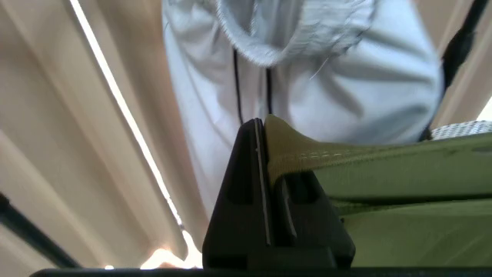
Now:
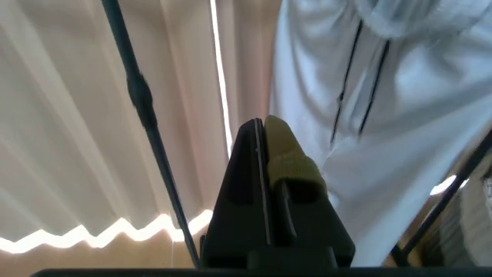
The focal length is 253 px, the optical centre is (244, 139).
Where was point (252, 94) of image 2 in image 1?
[166, 122]
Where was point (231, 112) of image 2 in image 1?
[145, 147]
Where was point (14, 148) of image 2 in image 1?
out of view
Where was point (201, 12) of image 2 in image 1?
[66, 41]
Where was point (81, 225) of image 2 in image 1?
out of view
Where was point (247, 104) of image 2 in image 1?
[163, 134]
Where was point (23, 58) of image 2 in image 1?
out of view
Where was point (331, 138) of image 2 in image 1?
hidden
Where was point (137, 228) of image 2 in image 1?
out of view
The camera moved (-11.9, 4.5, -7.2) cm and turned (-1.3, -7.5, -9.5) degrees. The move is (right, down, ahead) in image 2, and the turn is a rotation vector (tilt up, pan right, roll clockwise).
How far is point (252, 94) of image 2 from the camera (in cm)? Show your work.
Same point in image 1: (166, 122)
Lens distortion: small
Without the rotation = (166, 122) rotated by (1.3, 7.5, 9.5) degrees = (205, 107)
Disparity in x = 205 − 252 = -47 px
Pixels from centre = 205 − 244 = -39 px
Depth = (focal length × move right − pixels from centre × move ahead) / disparity = (253 × (-11.9) − (-39) × (-7.2)) / (-47) = (-3010.7 − 280.8) / (-47) = -3291.5 / (-47) = 70.0 cm
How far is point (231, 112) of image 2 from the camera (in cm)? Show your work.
Same point in image 1: (145, 147)
Lens distortion: small
Without the rotation = (145, 147) rotated by (1.3, 7.5, 9.5) degrees = (182, 128)
Disparity in x = 182 − 231 = -49 px
Pixels from centre = 182 − 244 = -62 px
Depth = (focal length × move right − pixels from centre × move ahead) / disparity = (253 × (-11.9) − (-62) × (-7.2)) / (-49) = (-3010.7 − 446.4) / (-49) = -3457.1 / (-49) = 70.6 cm
